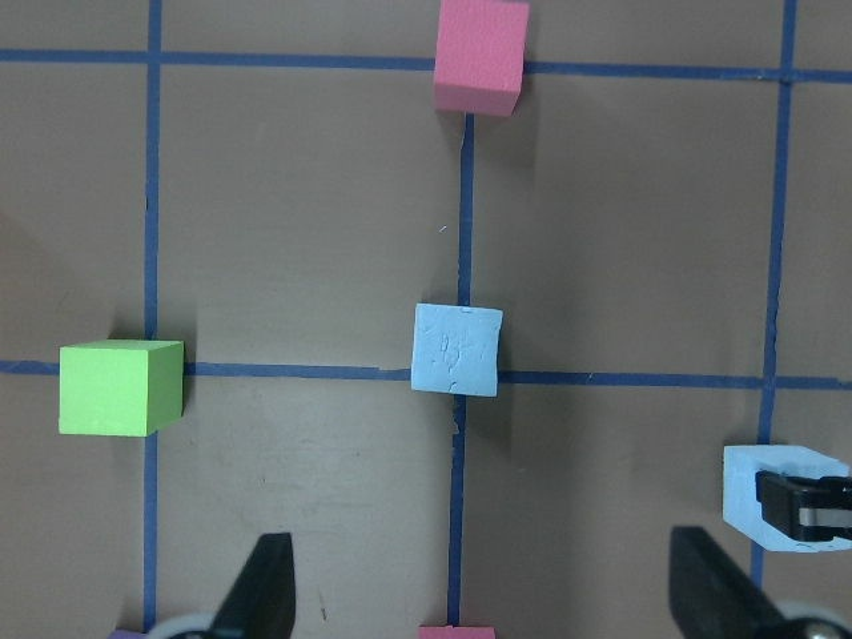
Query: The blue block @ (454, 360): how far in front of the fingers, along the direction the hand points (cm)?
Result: 26.1 cm.
